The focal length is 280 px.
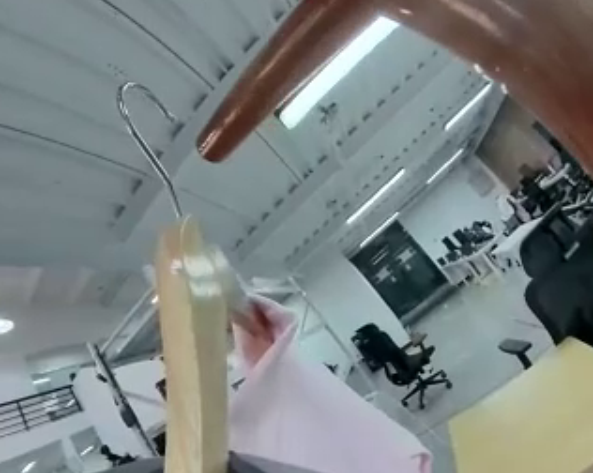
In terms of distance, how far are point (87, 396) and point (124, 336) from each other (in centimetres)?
599.9

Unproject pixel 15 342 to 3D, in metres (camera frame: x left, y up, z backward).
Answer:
(5.952, -1.987, -3.910)

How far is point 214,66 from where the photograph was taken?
1.732 m

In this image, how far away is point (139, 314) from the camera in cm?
112.1

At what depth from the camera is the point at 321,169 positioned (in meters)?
3.706

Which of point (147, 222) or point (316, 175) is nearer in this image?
point (147, 222)

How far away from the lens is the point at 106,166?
157.1cm

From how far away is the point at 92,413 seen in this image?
4455mm

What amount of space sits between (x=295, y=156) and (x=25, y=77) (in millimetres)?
2541

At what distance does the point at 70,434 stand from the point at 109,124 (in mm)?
6467

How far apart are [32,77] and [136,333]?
133.5 centimetres

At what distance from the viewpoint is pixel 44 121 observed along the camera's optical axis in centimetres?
109.8

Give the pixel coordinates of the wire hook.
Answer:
[136, 134]

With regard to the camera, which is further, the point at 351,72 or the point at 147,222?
the point at 351,72

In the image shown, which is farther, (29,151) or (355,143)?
(355,143)

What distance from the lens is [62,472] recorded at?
11.006ft

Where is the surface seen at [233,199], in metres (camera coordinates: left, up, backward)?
(0.629, 0.391, -2.966)

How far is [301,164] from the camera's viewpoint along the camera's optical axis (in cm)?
340.2
